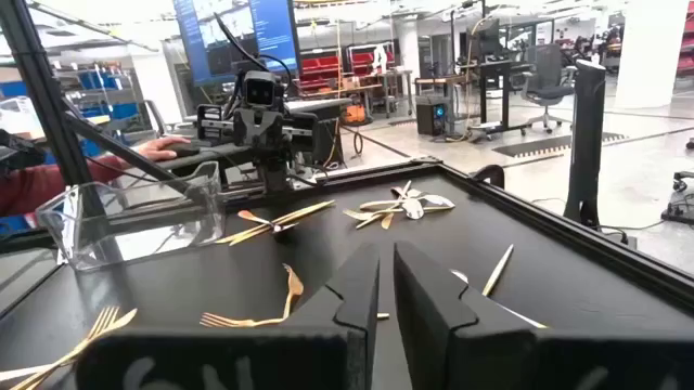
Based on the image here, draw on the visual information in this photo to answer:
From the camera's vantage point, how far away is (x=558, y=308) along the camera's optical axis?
1.129 feet

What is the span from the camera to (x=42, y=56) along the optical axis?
22.75 inches

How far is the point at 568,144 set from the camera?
12.607 ft

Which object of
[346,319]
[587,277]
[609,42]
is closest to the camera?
[346,319]

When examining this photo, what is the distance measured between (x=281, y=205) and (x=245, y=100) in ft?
0.766

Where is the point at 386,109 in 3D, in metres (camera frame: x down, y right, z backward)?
(-1.295, 0.525, -5.270)

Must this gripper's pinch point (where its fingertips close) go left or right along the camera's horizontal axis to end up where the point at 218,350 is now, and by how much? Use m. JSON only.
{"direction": "left", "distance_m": 0.024}

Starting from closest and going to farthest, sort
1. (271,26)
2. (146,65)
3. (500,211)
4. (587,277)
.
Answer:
(587,277) → (500,211) → (271,26) → (146,65)

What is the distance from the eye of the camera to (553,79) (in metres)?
4.218

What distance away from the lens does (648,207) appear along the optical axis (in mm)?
2393

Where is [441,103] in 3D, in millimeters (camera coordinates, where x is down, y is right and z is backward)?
(-1268, 1231, -4792)

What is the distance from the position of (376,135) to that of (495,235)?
15.458 feet

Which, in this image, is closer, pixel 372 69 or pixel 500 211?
pixel 500 211

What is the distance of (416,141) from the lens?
15.899 ft

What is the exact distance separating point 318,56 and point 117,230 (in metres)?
4.502

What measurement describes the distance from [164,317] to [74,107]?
459 mm

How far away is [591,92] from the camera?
193.6cm

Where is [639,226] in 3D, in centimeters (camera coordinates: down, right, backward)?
(18.9, 178.3, -216.0)

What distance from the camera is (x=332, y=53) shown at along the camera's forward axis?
4.689 m

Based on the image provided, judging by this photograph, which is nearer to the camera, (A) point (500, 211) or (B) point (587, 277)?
(B) point (587, 277)

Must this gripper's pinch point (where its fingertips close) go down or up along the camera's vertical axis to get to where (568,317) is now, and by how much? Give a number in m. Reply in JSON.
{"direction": "down", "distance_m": 0.096}

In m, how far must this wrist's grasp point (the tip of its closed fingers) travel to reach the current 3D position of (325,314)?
0.049

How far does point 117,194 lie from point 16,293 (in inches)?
8.46

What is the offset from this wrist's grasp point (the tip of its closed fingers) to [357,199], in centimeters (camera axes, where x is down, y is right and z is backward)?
(-1.2, 0.1, -60.3)

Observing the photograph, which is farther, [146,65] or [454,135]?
[454,135]

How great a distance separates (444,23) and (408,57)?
2.192 feet

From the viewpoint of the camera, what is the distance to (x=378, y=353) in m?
0.317
